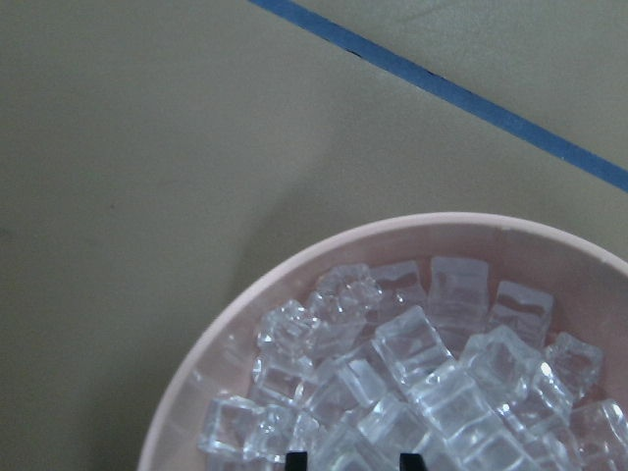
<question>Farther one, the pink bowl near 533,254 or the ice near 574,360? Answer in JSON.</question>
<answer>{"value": "ice"}</answer>
